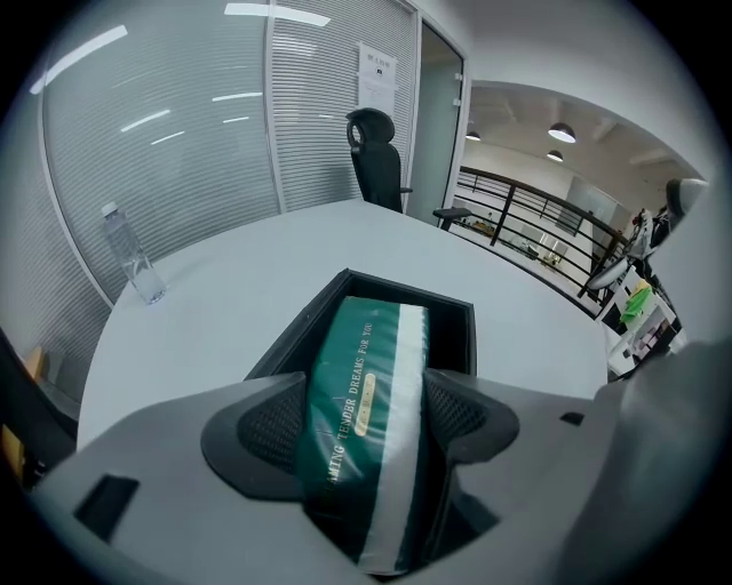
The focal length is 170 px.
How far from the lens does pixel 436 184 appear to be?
185.8cm

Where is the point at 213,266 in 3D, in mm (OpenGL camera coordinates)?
(-357, 60, -334)

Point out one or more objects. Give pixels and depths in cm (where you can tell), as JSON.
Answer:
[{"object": "black open-topped holder", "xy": [455, 311], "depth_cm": 14.3}, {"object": "green tissue pack", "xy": [363, 378], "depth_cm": 8.8}, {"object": "clear water bottle", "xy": [133, 256]}]

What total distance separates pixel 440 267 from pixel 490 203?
2.348 metres

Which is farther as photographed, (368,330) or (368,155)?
(368,155)

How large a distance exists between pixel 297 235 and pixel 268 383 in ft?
1.463

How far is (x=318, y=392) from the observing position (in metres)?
0.082

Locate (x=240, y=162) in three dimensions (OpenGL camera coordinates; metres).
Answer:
(-0.562, 0.596, -0.582)

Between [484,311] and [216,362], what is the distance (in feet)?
1.329

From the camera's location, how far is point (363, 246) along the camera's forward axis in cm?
40.0

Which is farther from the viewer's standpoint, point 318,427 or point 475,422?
point 318,427

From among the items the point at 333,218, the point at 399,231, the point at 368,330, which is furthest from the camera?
the point at 333,218

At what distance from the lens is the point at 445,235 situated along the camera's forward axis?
470 mm

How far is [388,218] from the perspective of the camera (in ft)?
1.831

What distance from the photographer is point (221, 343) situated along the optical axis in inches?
7.73

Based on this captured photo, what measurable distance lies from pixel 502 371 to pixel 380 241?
36.4 centimetres

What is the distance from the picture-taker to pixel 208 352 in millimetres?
184

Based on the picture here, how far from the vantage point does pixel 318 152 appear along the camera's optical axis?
0.787 meters
